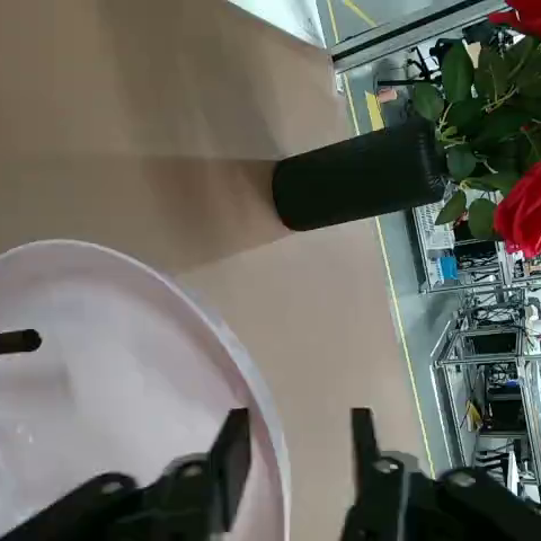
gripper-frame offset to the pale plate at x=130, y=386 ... Left: 7.8 cm, up: 0.1 cm, forward: 3.4 cm
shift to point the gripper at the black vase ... Right: 7.3 cm, up: 12.7 cm
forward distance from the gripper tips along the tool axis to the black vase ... 32.2 cm
